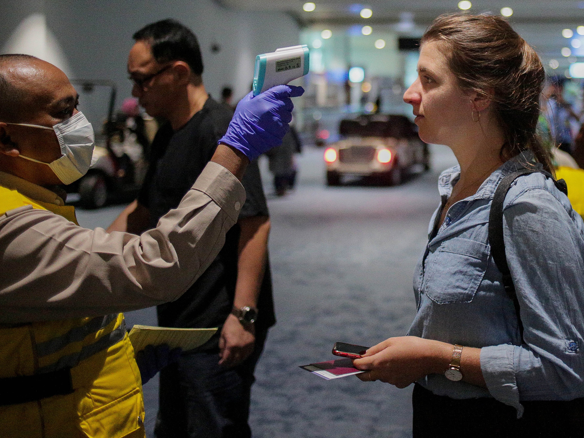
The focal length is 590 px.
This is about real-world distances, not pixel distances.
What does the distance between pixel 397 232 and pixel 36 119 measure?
6.76 meters

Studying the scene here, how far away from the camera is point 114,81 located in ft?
31.5

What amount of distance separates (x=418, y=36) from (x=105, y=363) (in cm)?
2311

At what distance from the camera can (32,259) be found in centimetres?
107

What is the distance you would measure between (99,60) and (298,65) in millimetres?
8297

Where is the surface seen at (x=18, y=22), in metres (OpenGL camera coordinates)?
(-2.12, 1.52, -4.56)

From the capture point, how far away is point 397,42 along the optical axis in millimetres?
23791

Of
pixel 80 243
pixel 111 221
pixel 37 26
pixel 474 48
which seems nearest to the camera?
pixel 80 243

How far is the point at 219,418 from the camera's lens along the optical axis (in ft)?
6.30

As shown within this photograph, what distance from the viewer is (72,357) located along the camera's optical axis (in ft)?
3.91

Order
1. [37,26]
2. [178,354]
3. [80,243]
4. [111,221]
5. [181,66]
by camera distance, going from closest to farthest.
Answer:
[80,243] → [178,354] → [181,66] → [37,26] → [111,221]

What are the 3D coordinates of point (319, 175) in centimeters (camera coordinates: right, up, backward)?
(69, 109, -1452)

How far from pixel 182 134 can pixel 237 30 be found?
1427cm

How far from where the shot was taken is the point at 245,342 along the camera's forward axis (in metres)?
1.94

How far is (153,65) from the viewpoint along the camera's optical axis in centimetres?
214

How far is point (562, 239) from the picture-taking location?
3.75 feet

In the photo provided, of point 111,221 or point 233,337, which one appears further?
point 111,221

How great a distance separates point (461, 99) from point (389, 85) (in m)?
31.3

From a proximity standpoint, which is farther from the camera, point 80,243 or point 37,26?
point 37,26

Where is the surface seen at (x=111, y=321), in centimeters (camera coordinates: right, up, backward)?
(-40, -23, -129)

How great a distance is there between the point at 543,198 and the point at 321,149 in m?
23.0

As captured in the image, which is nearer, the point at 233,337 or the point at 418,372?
the point at 418,372

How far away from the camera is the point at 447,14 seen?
4.88 ft
